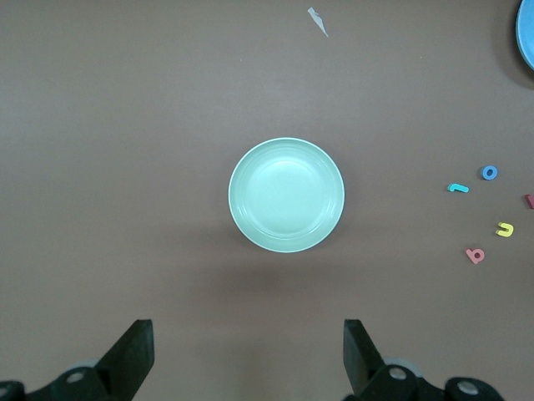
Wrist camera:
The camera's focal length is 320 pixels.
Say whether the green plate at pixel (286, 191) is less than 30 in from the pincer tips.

Yep.

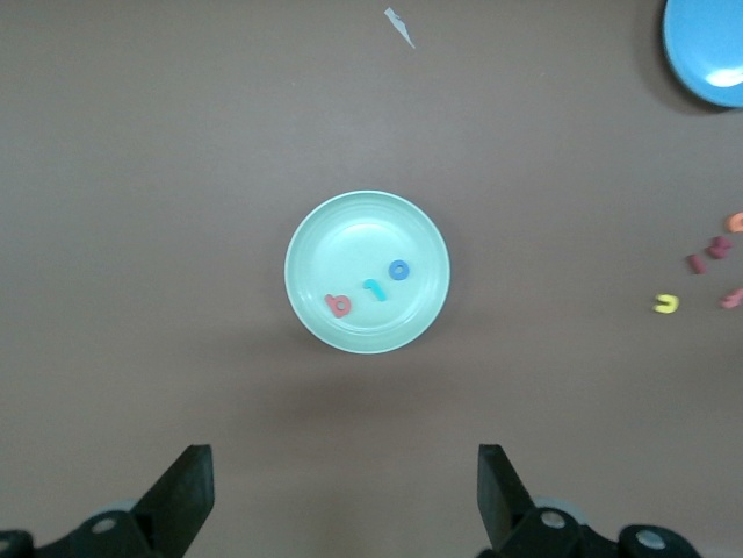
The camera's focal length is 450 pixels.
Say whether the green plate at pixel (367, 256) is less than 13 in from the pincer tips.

Nope.

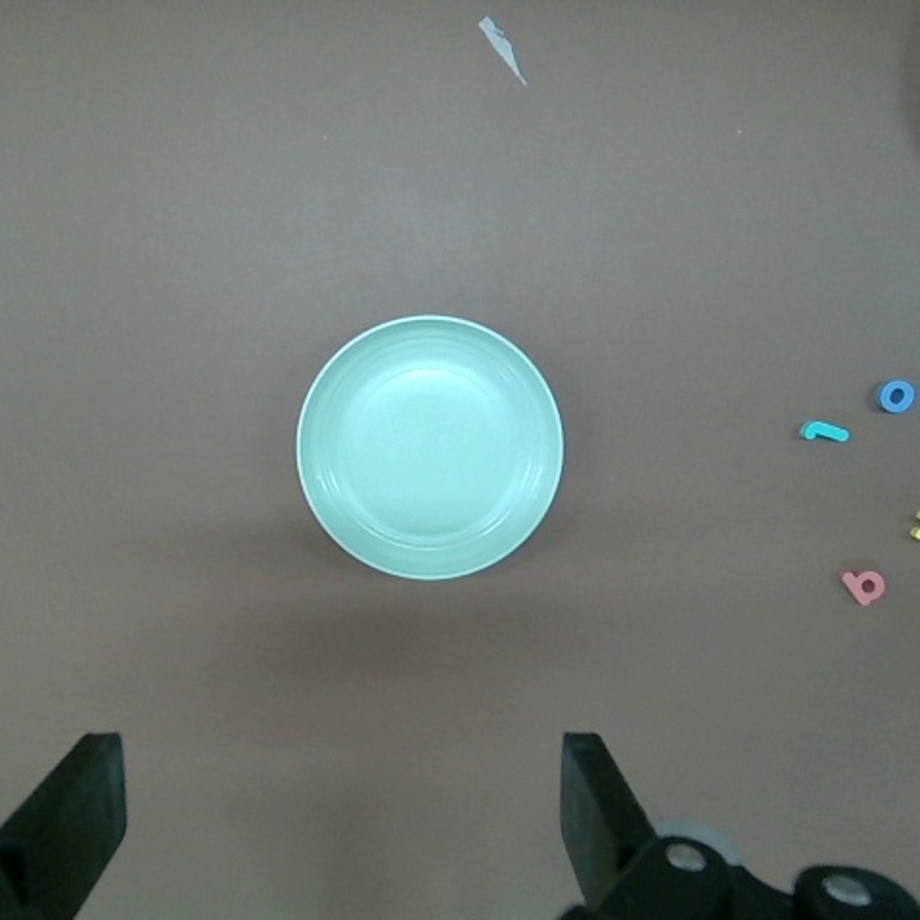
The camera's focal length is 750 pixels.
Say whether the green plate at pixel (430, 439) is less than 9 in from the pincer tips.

Nope.

